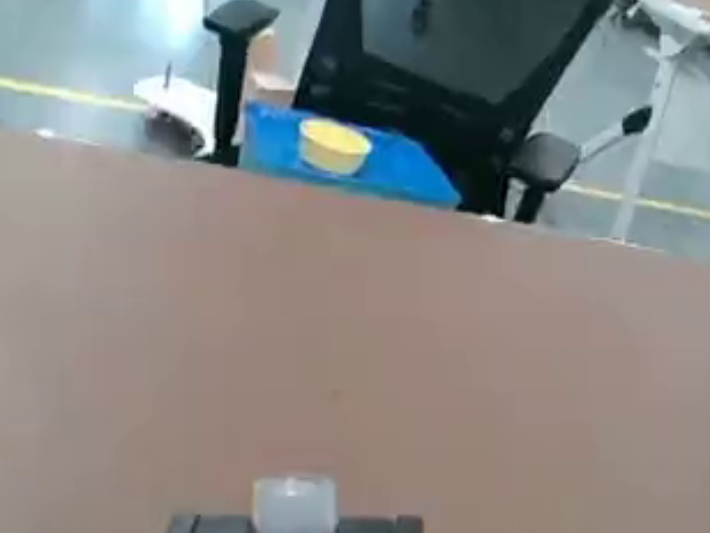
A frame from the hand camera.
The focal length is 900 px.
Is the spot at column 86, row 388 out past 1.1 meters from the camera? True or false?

False

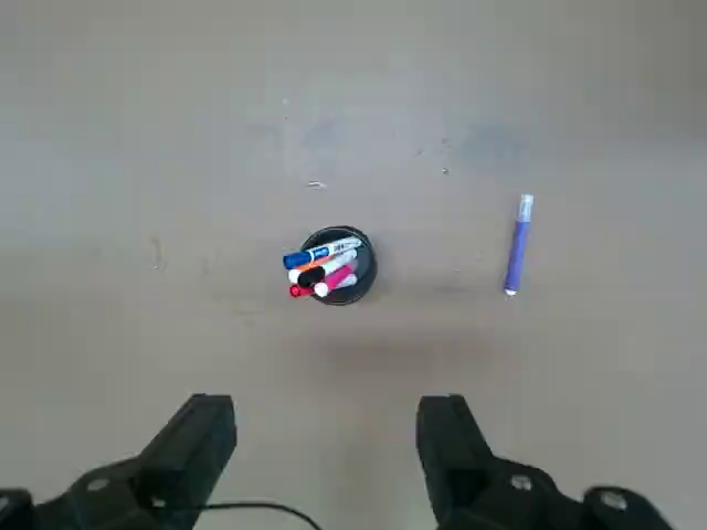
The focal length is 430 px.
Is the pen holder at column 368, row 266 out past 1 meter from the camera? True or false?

False

